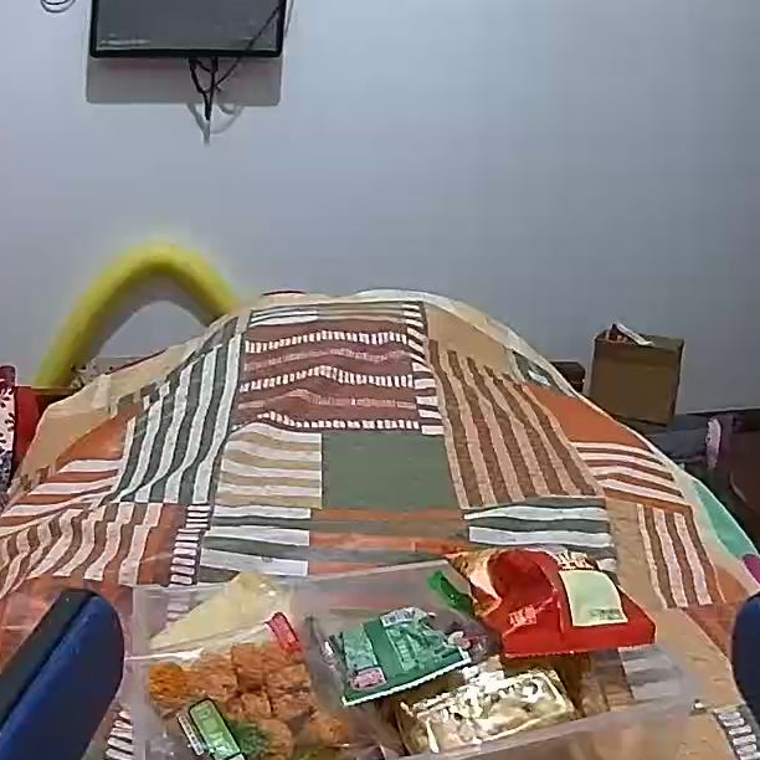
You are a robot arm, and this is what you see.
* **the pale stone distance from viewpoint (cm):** Not in view.
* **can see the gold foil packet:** True.
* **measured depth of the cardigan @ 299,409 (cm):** Not in frame.
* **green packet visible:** True.
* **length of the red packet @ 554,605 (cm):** 8.1
